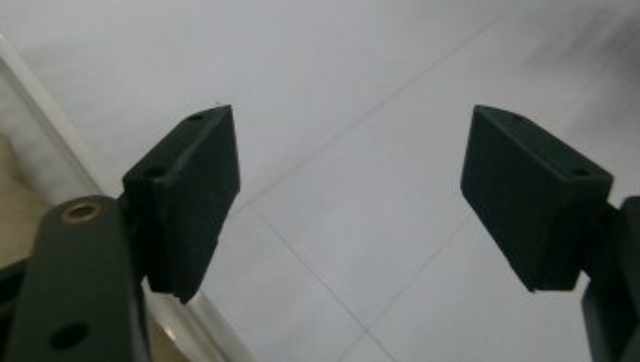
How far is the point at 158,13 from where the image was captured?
289mm

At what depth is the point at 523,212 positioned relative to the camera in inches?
3.45

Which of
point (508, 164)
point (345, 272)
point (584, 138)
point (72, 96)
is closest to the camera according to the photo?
point (508, 164)

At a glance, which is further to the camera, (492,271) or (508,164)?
(492,271)

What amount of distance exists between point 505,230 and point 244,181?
161 millimetres

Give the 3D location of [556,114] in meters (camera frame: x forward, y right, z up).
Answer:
(0.292, 0.176, 0.049)

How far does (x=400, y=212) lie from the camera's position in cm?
23.4

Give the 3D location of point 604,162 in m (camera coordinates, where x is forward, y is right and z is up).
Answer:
(0.275, 0.199, 0.013)

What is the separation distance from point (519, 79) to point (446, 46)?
6.2 centimetres

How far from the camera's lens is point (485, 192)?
0.338 feet

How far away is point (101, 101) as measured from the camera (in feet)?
0.798

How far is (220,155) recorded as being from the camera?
0.102 meters

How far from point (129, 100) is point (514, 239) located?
23.4 cm

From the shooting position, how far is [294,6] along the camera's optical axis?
1.030ft

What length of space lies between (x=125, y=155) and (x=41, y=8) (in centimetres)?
14.5

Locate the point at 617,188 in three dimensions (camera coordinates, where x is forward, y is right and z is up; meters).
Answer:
(0.266, 0.201, -0.005)

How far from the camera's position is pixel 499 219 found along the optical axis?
9.7 centimetres

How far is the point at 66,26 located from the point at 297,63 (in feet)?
0.525

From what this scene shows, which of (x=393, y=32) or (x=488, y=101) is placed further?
(x=393, y=32)

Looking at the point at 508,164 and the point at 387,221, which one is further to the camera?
the point at 387,221

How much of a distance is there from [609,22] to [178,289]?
0.437m

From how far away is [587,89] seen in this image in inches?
12.22

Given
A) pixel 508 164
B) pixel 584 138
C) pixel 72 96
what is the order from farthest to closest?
pixel 584 138 > pixel 72 96 > pixel 508 164
